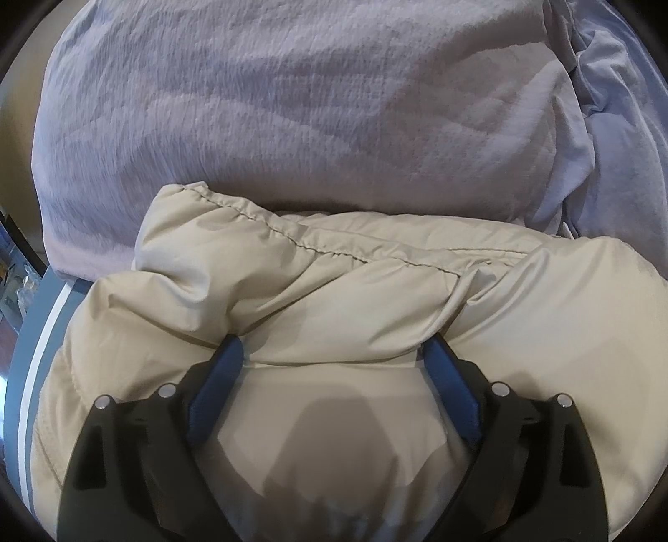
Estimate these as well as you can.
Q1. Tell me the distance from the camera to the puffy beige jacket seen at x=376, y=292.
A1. 97 millimetres.

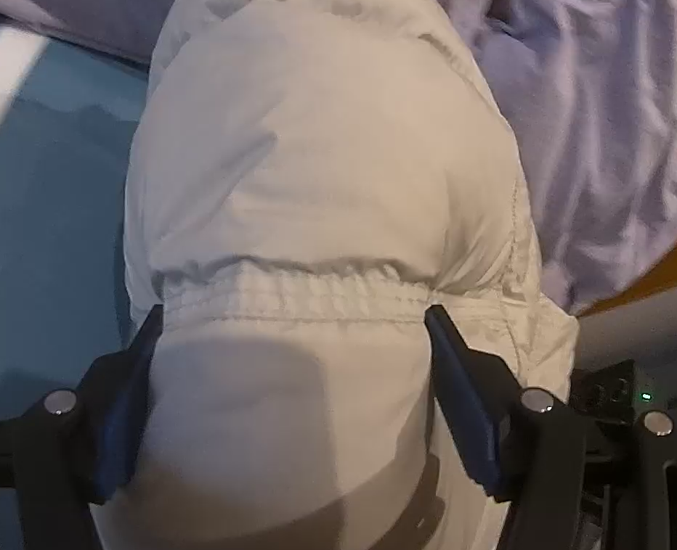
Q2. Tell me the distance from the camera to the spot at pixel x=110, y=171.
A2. 209 millimetres.

